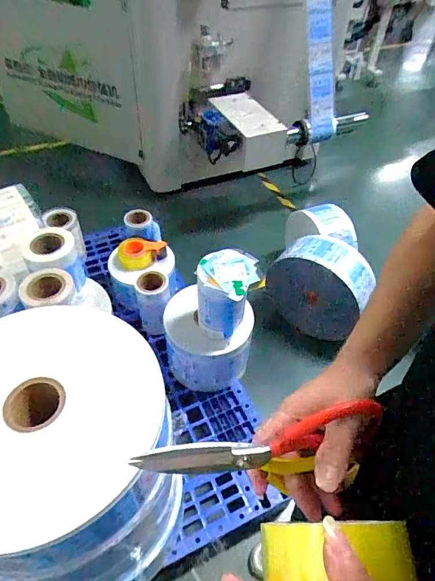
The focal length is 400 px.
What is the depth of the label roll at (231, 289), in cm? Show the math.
Edges: (227, 249), (227, 340)
Real size ≈ 25.1 cm
Size in pixels = 340 − 249 = 91 px
Depth = focal length × real size / size in pixels = 400 × 25.1 / 91 = 110.3 cm
